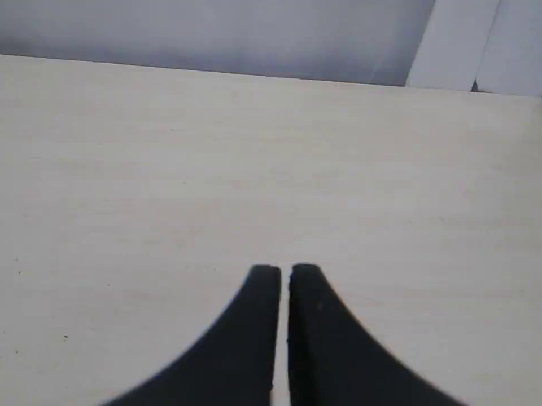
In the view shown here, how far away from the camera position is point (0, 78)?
1.920ft

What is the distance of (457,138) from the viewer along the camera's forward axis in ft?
1.984

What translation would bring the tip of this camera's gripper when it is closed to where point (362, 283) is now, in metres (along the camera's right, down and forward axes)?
(0.065, 0.037, 0.257)

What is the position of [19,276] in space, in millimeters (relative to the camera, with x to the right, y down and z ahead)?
(-169, 49, 344)

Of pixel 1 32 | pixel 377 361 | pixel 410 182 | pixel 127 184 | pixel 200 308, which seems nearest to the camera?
pixel 377 361

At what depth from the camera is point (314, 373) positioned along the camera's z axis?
2.85 inches

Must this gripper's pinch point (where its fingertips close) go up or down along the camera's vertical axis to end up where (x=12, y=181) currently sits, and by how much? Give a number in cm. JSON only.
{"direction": "up", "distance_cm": 4.2}

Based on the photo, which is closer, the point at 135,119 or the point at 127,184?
the point at 127,184

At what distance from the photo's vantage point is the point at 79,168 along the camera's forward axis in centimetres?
45.7

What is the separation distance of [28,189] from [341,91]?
0.420 metres

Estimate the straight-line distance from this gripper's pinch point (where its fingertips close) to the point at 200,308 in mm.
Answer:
230

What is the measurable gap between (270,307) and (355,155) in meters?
0.460

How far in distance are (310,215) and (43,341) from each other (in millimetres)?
230

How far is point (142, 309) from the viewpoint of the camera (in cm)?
33.4

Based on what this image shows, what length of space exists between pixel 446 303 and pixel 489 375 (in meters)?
0.061

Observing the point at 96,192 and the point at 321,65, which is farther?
the point at 321,65

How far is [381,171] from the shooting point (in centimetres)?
51.7

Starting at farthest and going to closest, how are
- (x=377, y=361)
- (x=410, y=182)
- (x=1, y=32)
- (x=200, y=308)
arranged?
(x=1, y=32) > (x=410, y=182) > (x=200, y=308) > (x=377, y=361)

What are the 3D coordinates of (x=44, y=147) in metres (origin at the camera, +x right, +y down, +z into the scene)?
(-0.212, -0.052, 0.477)

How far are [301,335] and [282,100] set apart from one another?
0.565 m

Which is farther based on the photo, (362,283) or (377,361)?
(362,283)

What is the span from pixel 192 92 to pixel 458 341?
423 mm

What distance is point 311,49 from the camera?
0.705 m

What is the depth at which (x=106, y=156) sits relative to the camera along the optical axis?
0.478 meters

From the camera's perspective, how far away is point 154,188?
0.447 m

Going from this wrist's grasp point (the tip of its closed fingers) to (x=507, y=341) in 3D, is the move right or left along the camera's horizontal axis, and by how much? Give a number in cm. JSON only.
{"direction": "right", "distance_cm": 15.9}

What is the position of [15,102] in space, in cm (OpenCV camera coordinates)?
(-27.2, -10.8, 54.2)
